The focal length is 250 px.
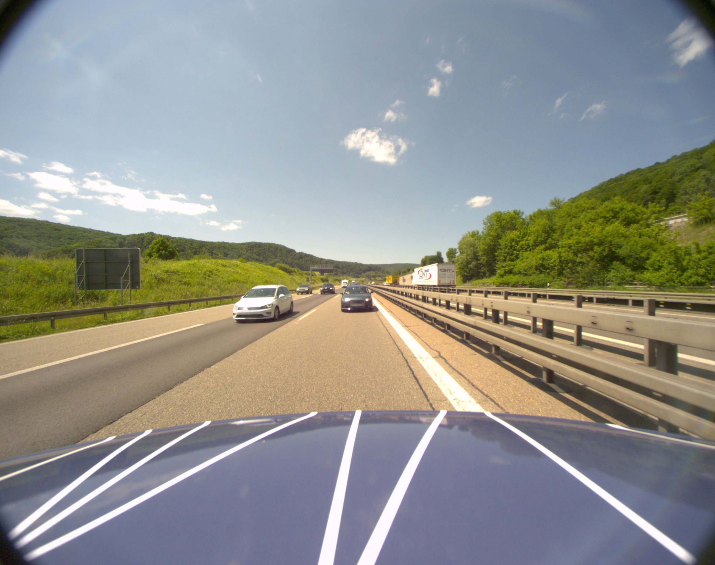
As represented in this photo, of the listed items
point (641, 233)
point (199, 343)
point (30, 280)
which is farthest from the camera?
point (641, 233)

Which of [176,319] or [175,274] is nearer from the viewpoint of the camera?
[176,319]

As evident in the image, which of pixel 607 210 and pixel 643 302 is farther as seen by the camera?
pixel 607 210

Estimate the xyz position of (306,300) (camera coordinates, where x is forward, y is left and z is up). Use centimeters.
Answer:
(2562, 537, -151)

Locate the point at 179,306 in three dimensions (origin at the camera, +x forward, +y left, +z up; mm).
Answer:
(16705, 11961, -1402)

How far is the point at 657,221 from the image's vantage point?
2940 cm

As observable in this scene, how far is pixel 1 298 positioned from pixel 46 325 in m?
2.66

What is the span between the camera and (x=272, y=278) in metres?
51.3

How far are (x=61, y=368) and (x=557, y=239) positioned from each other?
48941 mm

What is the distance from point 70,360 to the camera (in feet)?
20.1

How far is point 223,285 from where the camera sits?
2958cm

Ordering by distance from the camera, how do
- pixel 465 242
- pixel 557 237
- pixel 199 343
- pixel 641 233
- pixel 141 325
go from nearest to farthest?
pixel 199 343, pixel 141 325, pixel 641 233, pixel 557 237, pixel 465 242

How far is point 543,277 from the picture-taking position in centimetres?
3056

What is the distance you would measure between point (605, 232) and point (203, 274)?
4176 centimetres

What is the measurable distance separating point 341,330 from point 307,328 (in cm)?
139

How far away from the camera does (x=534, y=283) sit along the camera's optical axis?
1280 inches

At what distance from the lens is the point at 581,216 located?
3255 cm

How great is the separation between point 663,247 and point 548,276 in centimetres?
932

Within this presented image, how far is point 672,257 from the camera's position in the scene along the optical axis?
18.7 meters

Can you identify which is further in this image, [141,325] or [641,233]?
[641,233]

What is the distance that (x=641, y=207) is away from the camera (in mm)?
25504

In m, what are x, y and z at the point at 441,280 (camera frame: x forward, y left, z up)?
(32.58, -10.76, 0.68)

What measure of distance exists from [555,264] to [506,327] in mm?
28319
